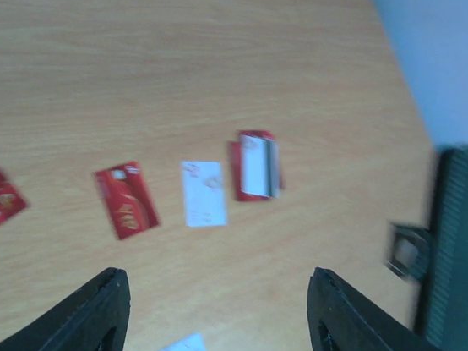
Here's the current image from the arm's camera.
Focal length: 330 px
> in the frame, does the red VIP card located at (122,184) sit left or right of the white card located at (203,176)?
left
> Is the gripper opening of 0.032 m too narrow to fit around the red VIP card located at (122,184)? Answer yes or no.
yes
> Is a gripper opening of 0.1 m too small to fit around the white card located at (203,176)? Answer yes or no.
no
